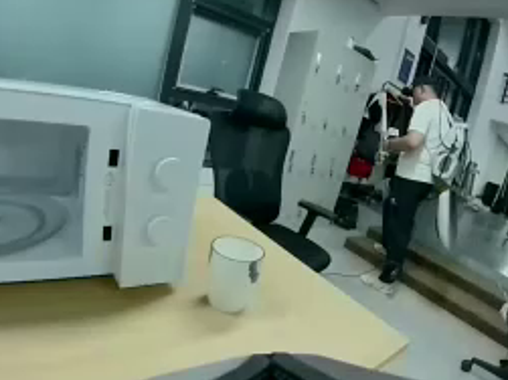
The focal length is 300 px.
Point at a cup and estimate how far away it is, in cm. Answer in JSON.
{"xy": [237, 273], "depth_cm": 39.2}
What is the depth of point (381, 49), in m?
2.959
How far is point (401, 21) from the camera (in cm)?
297.1
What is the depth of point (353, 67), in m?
2.380
